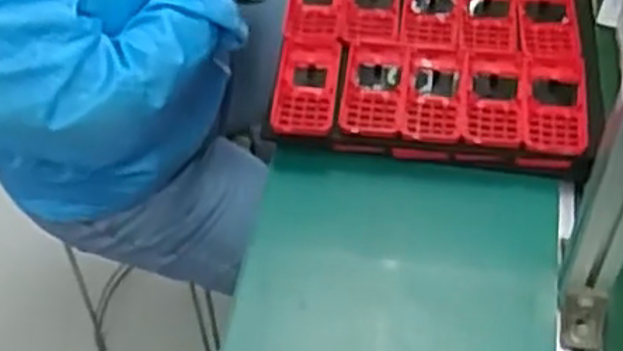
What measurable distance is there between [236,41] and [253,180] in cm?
20.1

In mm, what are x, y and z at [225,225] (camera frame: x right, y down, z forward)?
(-112, 65, 1196)

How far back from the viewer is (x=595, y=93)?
1.12 metres

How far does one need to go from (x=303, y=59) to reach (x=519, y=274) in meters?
0.34

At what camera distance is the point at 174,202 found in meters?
1.21

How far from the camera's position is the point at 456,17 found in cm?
106.1

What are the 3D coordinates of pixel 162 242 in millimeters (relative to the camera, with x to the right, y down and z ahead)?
(-192, 86, 1183)

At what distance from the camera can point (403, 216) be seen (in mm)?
922

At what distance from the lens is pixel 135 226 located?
3.881ft

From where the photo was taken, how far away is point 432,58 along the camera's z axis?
1.00m

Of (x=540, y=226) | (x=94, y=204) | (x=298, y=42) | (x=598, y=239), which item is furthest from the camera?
(x=94, y=204)

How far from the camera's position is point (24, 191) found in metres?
1.16

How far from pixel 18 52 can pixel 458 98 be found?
1.463ft

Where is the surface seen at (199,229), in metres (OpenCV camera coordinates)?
(-0.145, 0.070, 1.191)

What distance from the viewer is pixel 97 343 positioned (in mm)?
1651

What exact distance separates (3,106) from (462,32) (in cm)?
50.5

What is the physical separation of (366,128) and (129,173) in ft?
0.99

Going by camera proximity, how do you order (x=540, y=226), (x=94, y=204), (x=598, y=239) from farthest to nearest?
(x=94, y=204) > (x=540, y=226) > (x=598, y=239)

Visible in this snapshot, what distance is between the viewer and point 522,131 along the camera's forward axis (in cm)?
93.0

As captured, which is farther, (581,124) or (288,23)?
(288,23)

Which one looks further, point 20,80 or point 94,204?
point 94,204

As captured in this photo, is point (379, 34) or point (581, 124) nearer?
point (581, 124)

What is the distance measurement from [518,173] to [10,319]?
3.491 feet
